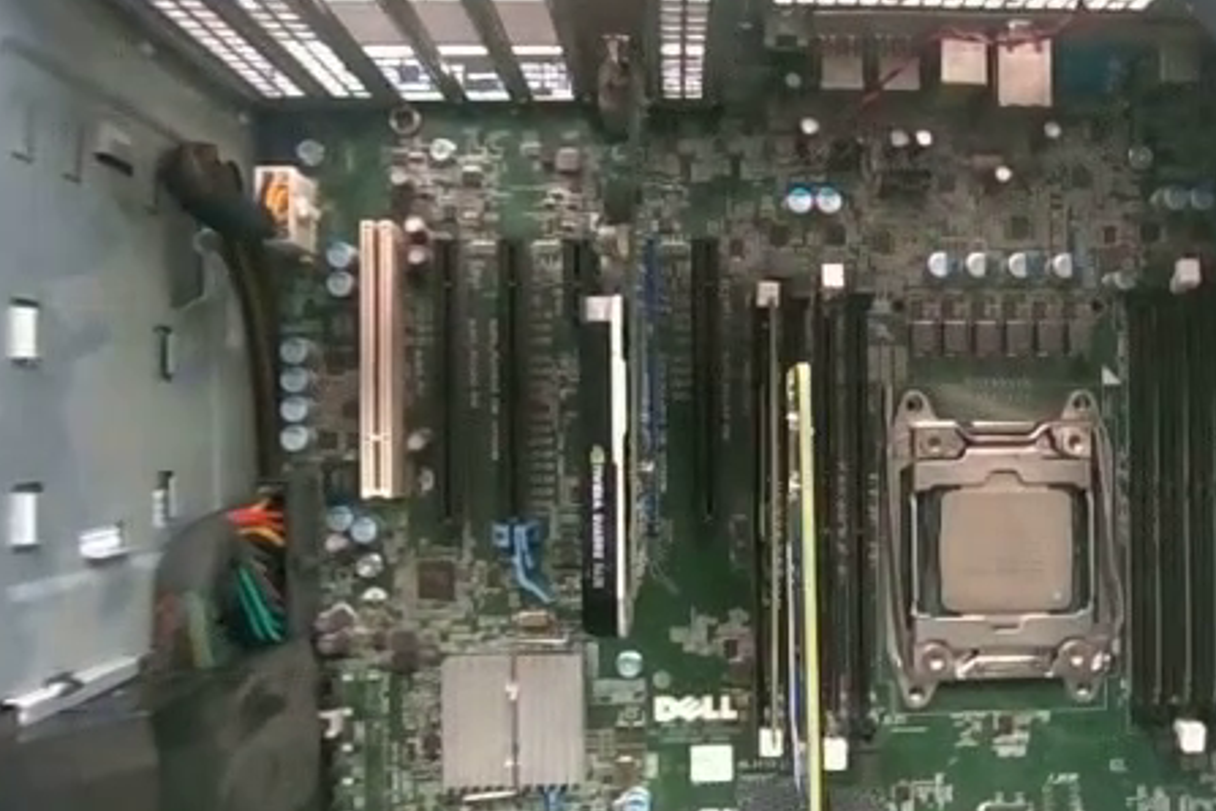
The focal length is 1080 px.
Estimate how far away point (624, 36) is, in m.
0.281
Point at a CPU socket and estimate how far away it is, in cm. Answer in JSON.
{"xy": [1002, 583], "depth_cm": 34.7}
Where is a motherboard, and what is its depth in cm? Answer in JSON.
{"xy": [548, 322], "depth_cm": 34.6}
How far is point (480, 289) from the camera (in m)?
0.345
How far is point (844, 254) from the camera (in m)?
0.352
